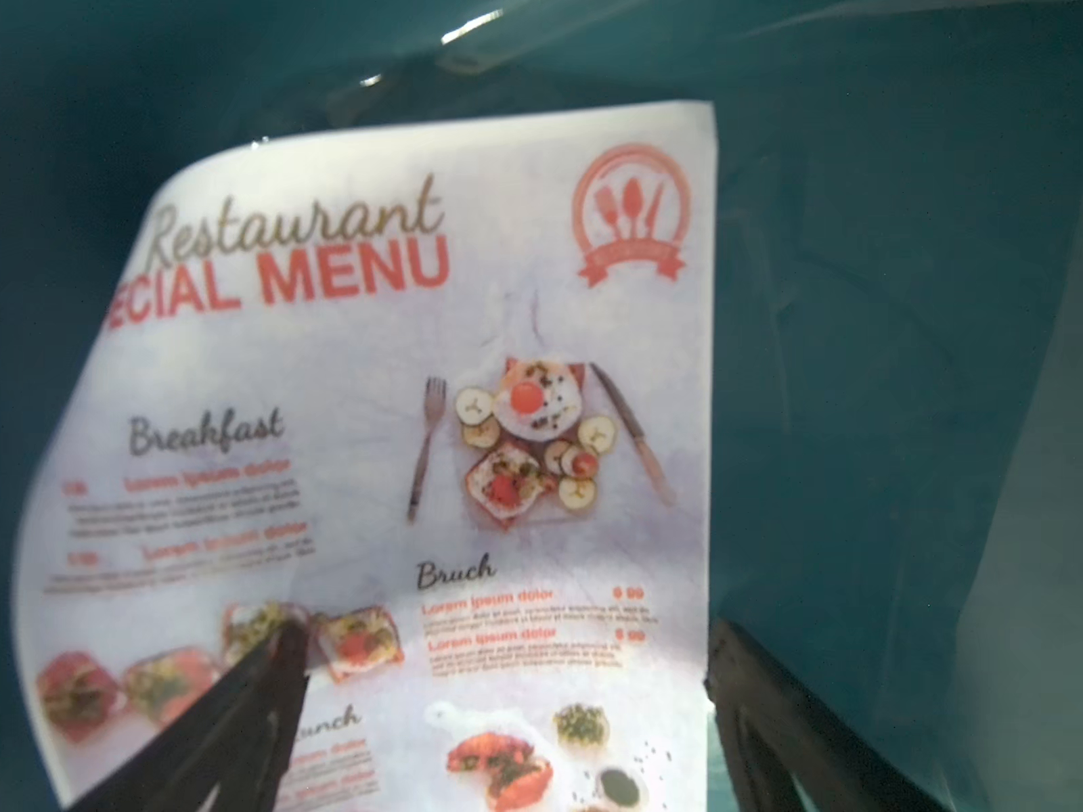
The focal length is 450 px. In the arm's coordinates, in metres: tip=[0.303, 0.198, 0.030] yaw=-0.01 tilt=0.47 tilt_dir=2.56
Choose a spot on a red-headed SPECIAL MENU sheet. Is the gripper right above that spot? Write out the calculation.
Red-headed SPECIAL MENU sheet: at (384, 432)
Where the gripper would land: (511, 644)
Error right in the picture ≈ -0.023 m
Error up in the picture ≈ 0.044 m
Picture right, in the arm's axes = (cos(yaw), sin(yaw)) = (cos(-0.01), sin(-0.01)) = (1.000, -0.010)
Picture up, in the arm's axes = (-sin(yaw), cos(yaw)) = (0.010, 1.000)
Move = error right × picture right + error up × picture up = -0.023 × (1.000, -0.010) + 0.044 × (0.010, 1.000) = (-0.023, 0.044) m
New position = tip + move = (0.303, 0.198) + (-0.023, 0.044) = (0.280, 0.242) m
Distance to move = √((-0.023)² + 0.044²) = 0.050 m
Lined up (within 0.02 m)? 0.050 ≥ 0.02, so no
